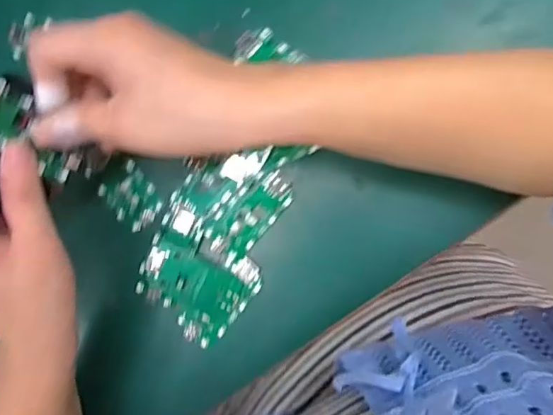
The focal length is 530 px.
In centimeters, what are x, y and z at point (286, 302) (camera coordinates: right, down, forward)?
(0.5, 6.1, 35.0)

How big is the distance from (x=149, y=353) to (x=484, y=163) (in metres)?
0.24

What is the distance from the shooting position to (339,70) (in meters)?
0.24

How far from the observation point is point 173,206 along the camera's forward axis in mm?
347

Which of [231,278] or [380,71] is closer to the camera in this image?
[380,71]

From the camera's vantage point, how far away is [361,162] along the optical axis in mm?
349

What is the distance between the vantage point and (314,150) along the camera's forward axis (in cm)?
34.5

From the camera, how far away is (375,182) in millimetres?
350

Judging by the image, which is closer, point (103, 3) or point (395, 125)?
point (395, 125)

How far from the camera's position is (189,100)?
0.22m

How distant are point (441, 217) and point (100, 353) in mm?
244

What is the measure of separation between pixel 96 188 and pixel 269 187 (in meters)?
0.12

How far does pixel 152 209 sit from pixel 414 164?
178mm

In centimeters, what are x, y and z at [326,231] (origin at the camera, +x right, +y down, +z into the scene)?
(3.2, 1.5, 35.0)

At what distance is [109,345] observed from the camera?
35.5 centimetres

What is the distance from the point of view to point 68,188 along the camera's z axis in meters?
0.35

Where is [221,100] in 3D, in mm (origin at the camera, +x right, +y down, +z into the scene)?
(-24, -47, 226)

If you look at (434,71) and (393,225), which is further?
(393,225)

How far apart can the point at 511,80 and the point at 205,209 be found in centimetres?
19.2

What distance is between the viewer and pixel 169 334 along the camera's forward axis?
35.1 centimetres
